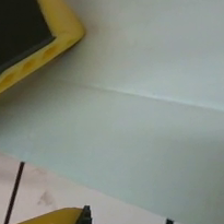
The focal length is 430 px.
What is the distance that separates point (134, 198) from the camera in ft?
0.499

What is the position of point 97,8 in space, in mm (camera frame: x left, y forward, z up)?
(6, 199, 48)

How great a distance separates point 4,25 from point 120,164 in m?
0.065

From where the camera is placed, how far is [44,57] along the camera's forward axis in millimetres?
181

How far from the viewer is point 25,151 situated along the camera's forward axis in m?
0.190

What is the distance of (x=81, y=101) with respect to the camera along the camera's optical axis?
0.605 feet

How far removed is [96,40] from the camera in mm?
192

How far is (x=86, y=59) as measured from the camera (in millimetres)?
192

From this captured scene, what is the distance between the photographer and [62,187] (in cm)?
22.9

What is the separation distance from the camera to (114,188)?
0.520 feet

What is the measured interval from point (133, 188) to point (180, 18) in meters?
0.068

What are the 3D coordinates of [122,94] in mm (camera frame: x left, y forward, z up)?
(-5, 173, 7)

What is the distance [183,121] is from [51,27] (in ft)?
0.202

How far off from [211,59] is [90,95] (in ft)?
0.181

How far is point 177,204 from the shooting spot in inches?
5.61

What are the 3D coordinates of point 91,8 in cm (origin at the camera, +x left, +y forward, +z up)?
(1.0, 20.1, 4.9)
